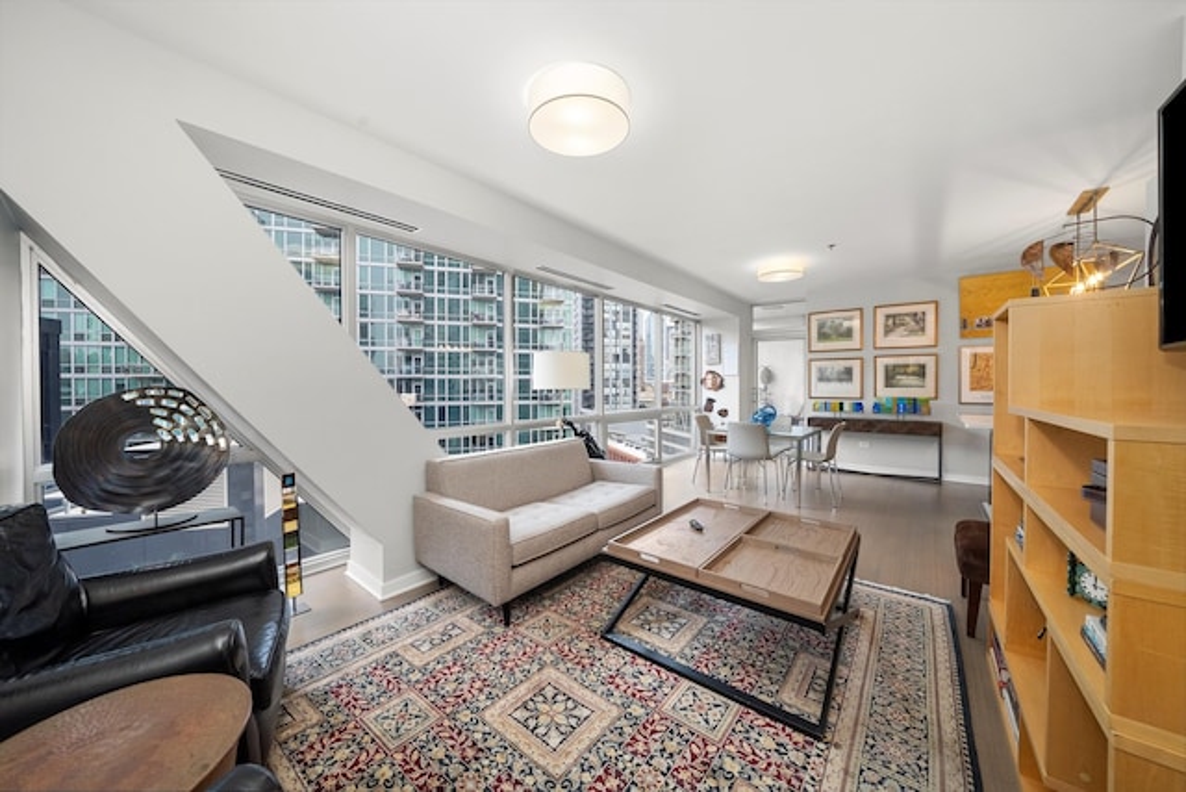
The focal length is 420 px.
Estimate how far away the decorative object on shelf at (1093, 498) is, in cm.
131.8
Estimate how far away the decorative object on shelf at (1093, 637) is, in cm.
106.7
